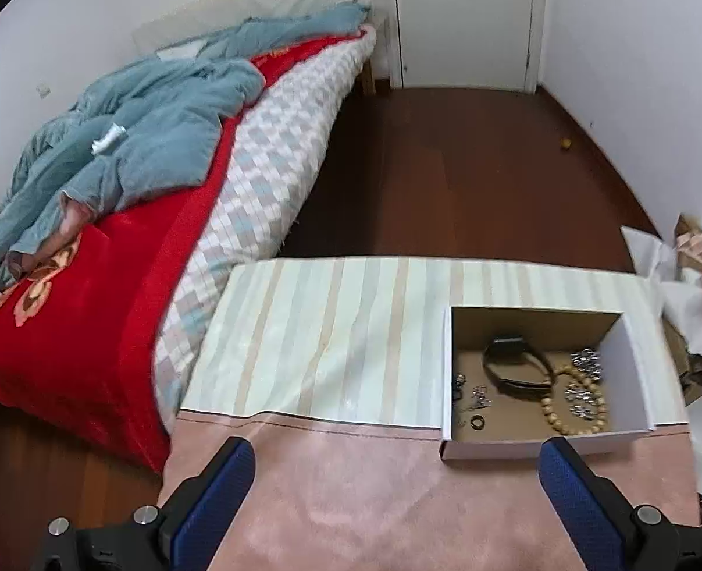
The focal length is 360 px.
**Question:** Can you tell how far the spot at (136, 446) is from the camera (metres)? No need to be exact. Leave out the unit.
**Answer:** 0.42

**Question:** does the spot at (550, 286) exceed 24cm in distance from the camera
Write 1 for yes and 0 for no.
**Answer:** 1

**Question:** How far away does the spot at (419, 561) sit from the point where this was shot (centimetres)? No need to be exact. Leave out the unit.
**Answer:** 23

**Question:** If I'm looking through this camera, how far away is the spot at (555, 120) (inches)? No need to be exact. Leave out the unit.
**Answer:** 63

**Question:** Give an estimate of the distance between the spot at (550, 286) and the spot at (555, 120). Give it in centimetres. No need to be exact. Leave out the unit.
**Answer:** 177

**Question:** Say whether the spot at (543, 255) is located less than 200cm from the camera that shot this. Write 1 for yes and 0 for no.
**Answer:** 1

